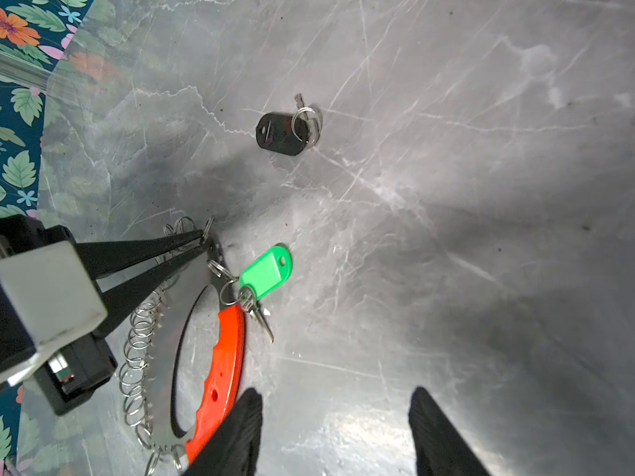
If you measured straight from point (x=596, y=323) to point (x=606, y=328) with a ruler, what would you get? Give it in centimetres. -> about 0.3cm
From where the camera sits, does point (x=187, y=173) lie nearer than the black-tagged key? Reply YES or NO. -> NO
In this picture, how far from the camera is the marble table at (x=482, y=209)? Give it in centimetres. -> about 11.4cm
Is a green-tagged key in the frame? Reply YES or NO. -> YES
